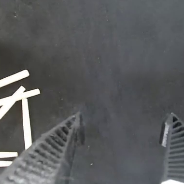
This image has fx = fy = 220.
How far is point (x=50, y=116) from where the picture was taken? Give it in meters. Somewhere near 0.207 m.
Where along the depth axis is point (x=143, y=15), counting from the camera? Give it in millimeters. About 216 mm.
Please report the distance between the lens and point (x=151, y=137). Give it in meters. 0.195 m.
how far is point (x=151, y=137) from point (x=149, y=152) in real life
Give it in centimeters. The distance is about 1.3 cm.
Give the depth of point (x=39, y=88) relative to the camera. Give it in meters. I'd say 0.213 m.
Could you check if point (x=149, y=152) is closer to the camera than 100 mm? no
